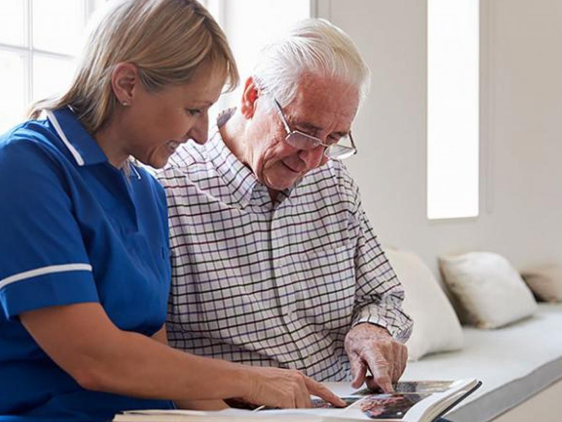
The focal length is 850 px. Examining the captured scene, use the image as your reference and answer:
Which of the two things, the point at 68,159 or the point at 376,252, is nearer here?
the point at 68,159

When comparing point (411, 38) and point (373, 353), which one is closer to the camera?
point (373, 353)

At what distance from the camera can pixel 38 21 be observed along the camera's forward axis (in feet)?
7.89

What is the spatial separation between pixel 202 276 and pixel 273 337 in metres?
0.21

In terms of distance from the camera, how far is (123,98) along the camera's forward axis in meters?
1.31

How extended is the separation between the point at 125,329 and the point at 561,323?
288 centimetres

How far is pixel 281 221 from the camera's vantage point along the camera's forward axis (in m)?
1.90

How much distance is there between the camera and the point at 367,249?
6.69 feet

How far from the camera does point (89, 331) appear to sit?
46.2 inches

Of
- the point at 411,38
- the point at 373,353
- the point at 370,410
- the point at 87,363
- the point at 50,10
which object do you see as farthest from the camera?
the point at 411,38

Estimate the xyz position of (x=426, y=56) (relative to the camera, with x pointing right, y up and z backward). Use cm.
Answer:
(63, 66, -366)

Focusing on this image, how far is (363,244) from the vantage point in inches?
79.8

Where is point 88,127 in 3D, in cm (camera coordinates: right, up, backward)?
(-31, 14, -136)

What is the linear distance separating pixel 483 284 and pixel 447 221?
0.36m

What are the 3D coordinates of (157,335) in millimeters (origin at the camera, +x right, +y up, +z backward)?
(-224, -225, -1528)

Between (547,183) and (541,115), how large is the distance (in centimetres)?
39

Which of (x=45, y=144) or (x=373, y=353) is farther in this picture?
(x=373, y=353)

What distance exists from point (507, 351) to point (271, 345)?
1591 mm

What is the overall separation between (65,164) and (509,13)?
3.66 meters

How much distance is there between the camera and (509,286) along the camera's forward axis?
3.87 metres

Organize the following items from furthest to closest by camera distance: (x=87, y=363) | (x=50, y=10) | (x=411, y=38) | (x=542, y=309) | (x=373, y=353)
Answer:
(x=542, y=309) > (x=411, y=38) > (x=50, y=10) > (x=373, y=353) > (x=87, y=363)

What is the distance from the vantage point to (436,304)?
10.6ft

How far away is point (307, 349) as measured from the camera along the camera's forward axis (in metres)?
1.90
